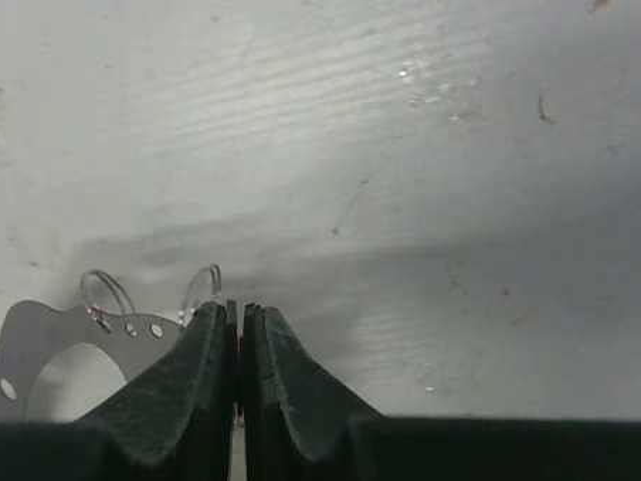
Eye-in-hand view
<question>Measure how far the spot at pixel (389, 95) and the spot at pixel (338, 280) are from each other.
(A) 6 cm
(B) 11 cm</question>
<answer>A</answer>
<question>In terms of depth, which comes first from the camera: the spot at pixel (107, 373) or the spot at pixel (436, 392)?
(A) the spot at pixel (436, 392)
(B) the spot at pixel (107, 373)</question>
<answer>A</answer>
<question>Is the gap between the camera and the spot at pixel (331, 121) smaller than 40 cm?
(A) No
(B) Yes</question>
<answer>B</answer>
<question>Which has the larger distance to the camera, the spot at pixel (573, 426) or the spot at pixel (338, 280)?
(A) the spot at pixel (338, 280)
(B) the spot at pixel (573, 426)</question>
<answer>A</answer>
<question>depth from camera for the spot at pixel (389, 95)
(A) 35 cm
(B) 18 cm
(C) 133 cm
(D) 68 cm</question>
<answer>B</answer>
